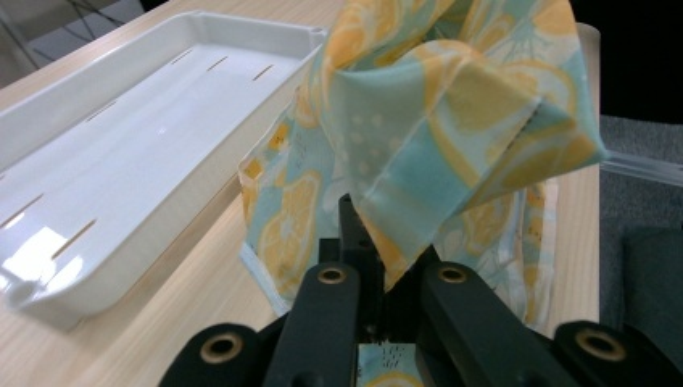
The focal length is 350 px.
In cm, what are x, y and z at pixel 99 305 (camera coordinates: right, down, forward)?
(-13.9, 6.4, 19.9)

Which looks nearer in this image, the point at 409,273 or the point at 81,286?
the point at 409,273

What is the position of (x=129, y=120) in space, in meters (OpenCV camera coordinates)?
(-0.202, -0.070, 0.331)

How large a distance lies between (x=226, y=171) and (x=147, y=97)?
0.170 m

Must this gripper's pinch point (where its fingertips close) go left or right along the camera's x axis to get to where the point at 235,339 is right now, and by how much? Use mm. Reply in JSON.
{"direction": "left", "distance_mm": 27}

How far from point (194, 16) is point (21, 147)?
0.733ft

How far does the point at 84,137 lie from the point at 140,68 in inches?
4.08

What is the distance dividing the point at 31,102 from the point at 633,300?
1.653ft

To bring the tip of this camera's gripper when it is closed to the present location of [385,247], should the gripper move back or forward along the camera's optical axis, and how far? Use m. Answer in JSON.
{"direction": "back", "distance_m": 0.033}

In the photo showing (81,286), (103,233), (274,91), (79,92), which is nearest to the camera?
(81,286)

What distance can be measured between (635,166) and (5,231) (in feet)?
4.856

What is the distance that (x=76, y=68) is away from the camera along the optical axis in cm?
41.7

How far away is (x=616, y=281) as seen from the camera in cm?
26.5

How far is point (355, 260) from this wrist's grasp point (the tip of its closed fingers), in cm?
3.5

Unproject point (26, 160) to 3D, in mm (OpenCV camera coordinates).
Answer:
(-271, -29, 299)

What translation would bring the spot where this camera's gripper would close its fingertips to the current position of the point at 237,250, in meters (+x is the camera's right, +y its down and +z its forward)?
(-0.077, 0.030, 0.114)

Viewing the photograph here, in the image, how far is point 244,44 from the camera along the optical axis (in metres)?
0.401

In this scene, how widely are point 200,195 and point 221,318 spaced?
3.45 inches

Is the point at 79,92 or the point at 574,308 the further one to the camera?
the point at 79,92

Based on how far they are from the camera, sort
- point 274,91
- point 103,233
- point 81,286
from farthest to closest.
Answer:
point 274,91
point 103,233
point 81,286

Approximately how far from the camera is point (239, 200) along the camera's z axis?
10.09 inches

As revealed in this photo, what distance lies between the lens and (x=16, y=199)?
26.8 centimetres

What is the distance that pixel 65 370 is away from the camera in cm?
18.4

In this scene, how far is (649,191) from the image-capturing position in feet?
3.457

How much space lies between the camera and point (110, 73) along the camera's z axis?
13.74 inches

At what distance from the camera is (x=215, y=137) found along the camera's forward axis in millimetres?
306

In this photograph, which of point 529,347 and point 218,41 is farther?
point 218,41
